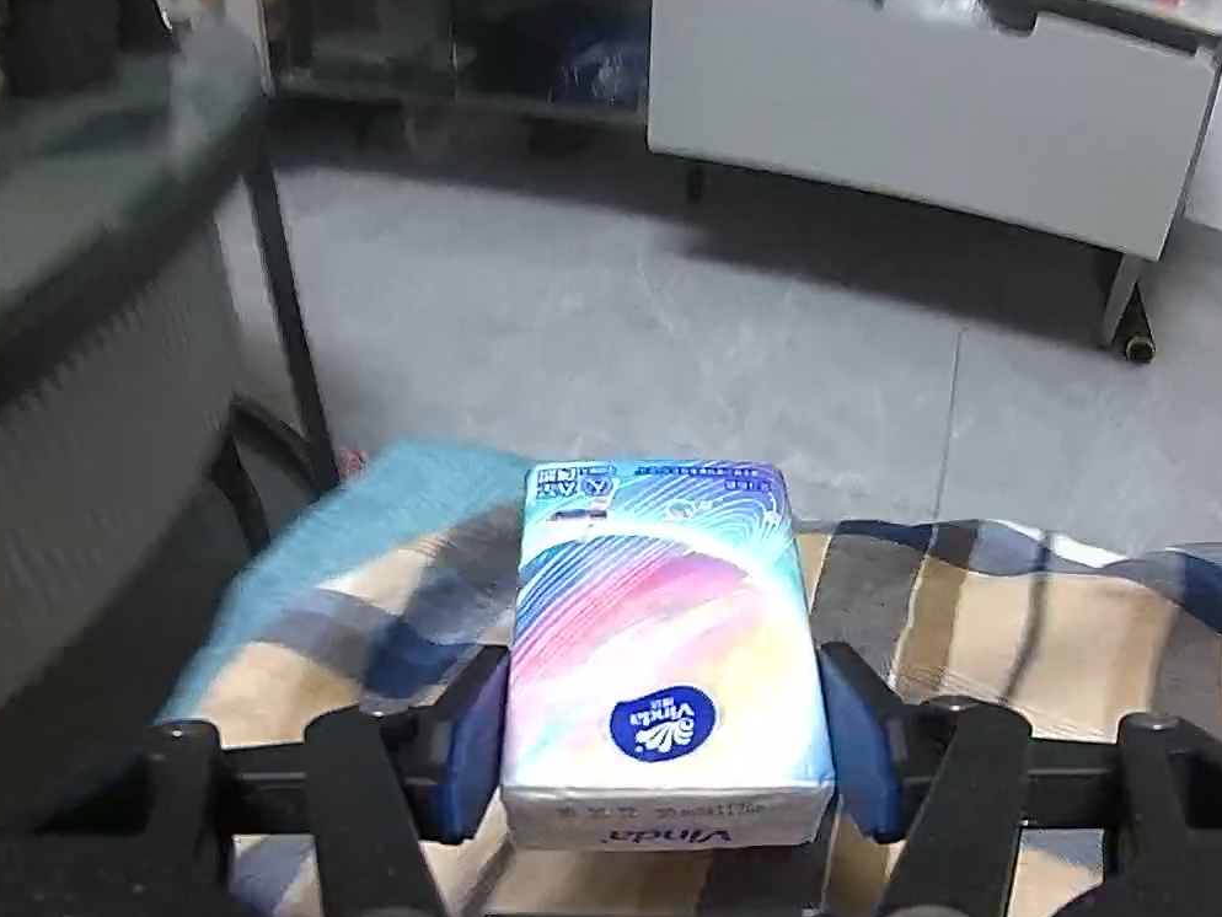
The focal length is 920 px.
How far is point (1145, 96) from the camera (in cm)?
73.7
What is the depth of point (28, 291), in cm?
26.8
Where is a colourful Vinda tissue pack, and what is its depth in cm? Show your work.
Pixel: (664, 719)
Edges: (513, 654), (813, 654)
Size in the image = 813 - 513 = 300 px
Physical size ≈ 4.3 cm
Distance = focal length · physical size / size in the image = 920 · 4.3 / 300 = 13.2 cm
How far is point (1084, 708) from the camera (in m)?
0.208
